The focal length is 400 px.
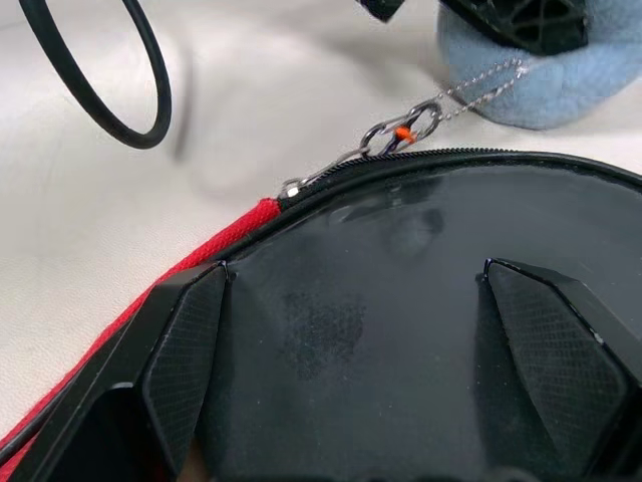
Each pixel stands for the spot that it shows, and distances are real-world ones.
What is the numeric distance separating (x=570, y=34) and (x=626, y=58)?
1.9cm

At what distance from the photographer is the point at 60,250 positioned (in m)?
0.123

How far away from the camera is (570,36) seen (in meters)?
0.123

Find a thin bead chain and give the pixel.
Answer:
(495, 93)

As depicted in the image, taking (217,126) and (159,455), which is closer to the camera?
(159,455)

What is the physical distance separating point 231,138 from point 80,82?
2.18 inches

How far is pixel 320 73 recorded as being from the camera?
0.170 metres

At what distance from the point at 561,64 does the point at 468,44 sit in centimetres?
3.0

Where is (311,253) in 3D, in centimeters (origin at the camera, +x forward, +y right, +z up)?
(10.7, -0.1, -0.4)

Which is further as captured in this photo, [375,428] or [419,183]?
[419,183]

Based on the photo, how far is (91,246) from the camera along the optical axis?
0.124 meters

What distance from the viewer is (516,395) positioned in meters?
0.088

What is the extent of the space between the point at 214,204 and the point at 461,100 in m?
0.101

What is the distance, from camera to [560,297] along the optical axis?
0.073 metres

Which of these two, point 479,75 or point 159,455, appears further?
point 479,75

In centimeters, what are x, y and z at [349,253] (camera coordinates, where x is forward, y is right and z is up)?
(10.7, 1.0, -0.4)

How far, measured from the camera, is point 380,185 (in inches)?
4.62

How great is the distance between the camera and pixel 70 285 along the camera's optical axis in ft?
0.380
